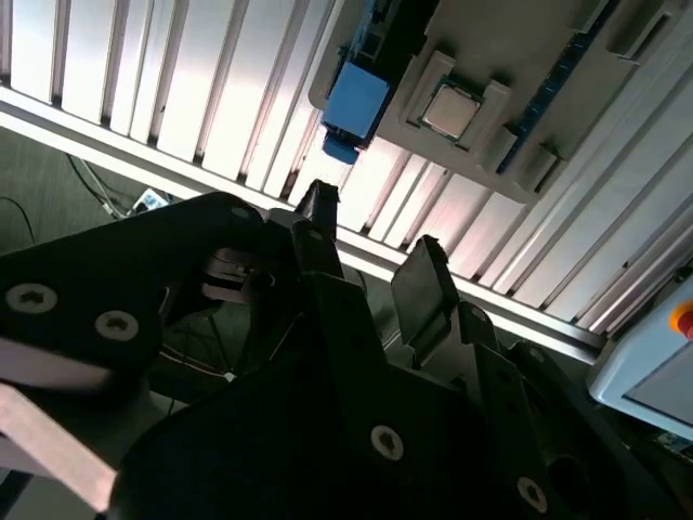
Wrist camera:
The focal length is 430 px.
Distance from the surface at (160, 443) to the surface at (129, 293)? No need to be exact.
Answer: 1 in
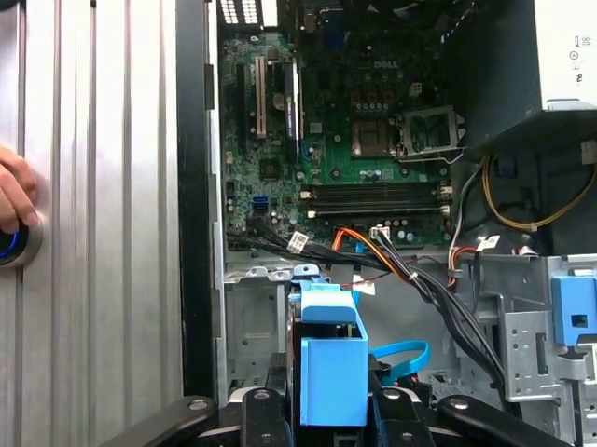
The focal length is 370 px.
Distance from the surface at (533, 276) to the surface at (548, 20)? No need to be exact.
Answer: 8 in
